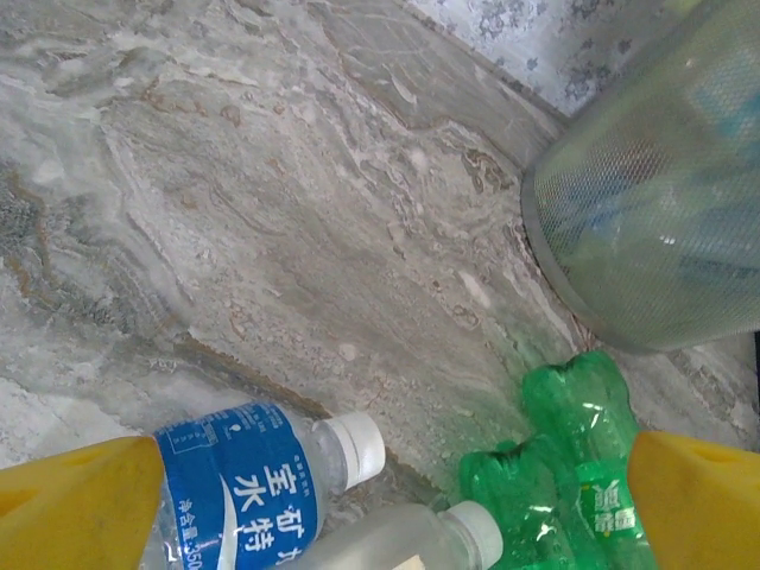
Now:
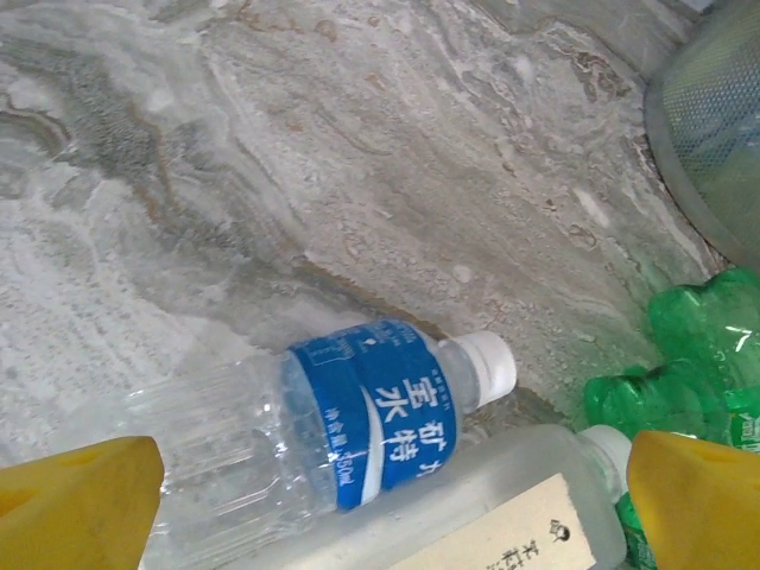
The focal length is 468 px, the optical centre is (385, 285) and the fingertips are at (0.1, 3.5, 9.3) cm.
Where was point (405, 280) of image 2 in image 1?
[291, 358]
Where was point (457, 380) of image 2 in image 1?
[326, 462]
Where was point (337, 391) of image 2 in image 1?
[195, 480]
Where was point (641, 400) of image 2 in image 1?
[505, 477]
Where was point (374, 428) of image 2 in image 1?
[229, 518]
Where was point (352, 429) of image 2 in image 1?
[204, 521]
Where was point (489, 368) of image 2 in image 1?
[358, 451]
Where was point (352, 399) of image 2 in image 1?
[208, 488]
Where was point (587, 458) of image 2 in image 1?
[447, 538]
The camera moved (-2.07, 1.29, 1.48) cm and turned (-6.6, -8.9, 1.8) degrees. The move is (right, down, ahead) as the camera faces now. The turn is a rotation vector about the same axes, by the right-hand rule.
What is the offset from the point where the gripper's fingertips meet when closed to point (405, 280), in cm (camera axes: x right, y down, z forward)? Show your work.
Match in image 1: (291, 358)
Lens distortion: small
With the camera's turn undone = (291, 358) rotated by (6.6, 8.9, -1.8) degrees = (367, 304)
Parallax in x = 367 − 405 = -38 px
Pixels from centre = 367 − 385 = -18 px
Depth = (focal length × move right − pixels from centre × move ahead) ÷ parallax = (468 × (-2.07) − (-18) × 1.48) ÷ (-38) = (-968.76 − (-26.64)) ÷ (-38) = -942.12 ÷ (-38) = 24.8 cm
Right of the camera = (x − centre x) × depth ÷ focal length = (405 − 385) × 24.8 ÷ 468 = 1.1 cm
Down from the camera = (y − centre y) × depth ÷ focal length = (280 − 285) × 24.8 ÷ 468 = -0.3 cm
From the fingertips = (right, down, depth) − fingertips = (1.1, -0.3, 24.8) − (0.1, 3.5, 9.3) = (1.0, -3.8, 15.5) cm
Between the fingers? no
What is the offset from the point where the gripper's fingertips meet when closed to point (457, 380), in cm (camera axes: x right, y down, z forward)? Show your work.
Match in image 1: (326, 462)
Lens distortion: small
With the camera's turn undone = (326, 462) rotated by (6.6, 8.9, -1.8) degrees = (404, 402)
Parallax in x = 404 − 457 = -53 px
Pixels from centre = 404 − 385 = 19 px
Depth = (focal length × move right − pixels from centre × move ahead) ÷ parallax = (468 × (-2.07) − 19 × 1.48) ÷ (-53) = (-968.76 − 28.12) ÷ (-53) = -996.88 ÷ (-53) = 18.8 cm
Right of the camera = (x − centre x) × depth ÷ focal length = (457 − 385) × 18.8 ÷ 468 = 2.9 cm
Down from the camera = (y − centre y) × depth ÷ focal length = (380 − 285) × 18.8 ÷ 468 = 3.8 cm
From the fingertips = (right, down, depth) − fingertips = (2.9, 3.8, 18.8) − (0.1, 3.5, 9.3) = (2.8, 0.3, 9.5) cm
Between the fingers? no
